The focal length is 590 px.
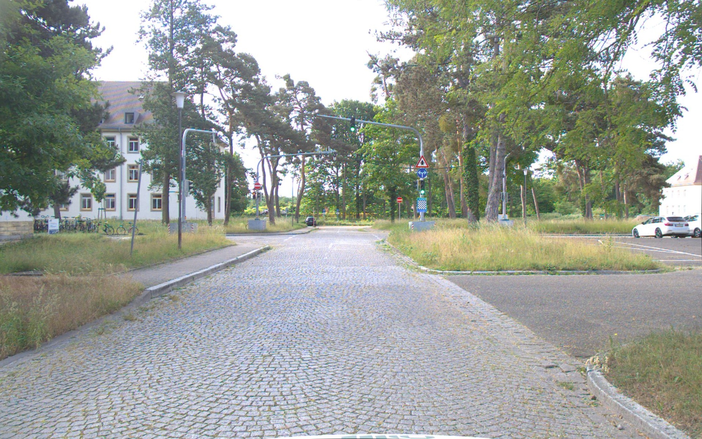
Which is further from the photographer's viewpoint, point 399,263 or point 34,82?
point 399,263

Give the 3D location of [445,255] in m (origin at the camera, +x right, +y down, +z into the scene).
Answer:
(2.68, 1.13, 17.72)

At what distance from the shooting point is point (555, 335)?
791cm

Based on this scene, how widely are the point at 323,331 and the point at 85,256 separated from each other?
9.59 metres

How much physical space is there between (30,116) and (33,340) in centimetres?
374

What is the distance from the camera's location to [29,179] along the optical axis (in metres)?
9.58

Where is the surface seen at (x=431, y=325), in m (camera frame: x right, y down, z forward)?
(1.06, 1.49, 8.38)

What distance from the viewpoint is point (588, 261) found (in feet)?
54.5

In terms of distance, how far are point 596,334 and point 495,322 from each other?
1.57 metres

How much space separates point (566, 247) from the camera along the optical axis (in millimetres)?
19777

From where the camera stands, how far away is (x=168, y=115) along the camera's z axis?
48.8 meters

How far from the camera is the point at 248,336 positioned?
24.4ft

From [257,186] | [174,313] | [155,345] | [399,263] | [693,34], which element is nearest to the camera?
[693,34]

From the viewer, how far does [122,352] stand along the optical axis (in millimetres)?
6886

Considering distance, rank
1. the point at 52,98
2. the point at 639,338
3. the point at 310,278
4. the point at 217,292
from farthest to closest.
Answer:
the point at 310,278 > the point at 217,292 > the point at 52,98 > the point at 639,338

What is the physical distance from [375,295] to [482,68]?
4825mm

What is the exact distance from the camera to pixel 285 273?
1575 cm

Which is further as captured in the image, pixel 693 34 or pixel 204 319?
pixel 204 319

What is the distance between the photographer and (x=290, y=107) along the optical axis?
7793 cm

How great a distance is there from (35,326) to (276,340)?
3141mm

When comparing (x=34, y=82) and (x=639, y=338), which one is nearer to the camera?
(x=639, y=338)

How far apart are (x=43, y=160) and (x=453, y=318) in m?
7.65

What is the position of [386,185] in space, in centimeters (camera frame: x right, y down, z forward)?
(319, -306, 6285)
